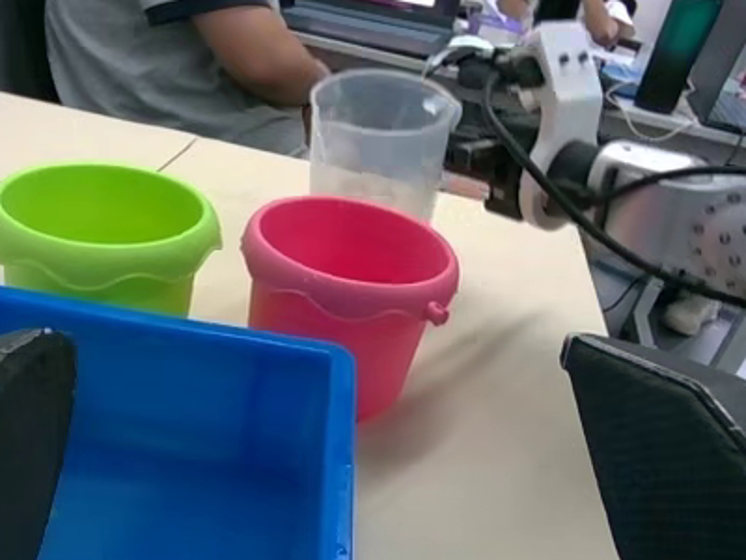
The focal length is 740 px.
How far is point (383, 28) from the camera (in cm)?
129.0
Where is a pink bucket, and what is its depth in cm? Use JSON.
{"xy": [370, 288], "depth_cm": 33.2}
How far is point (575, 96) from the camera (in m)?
0.382
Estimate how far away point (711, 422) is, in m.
0.069
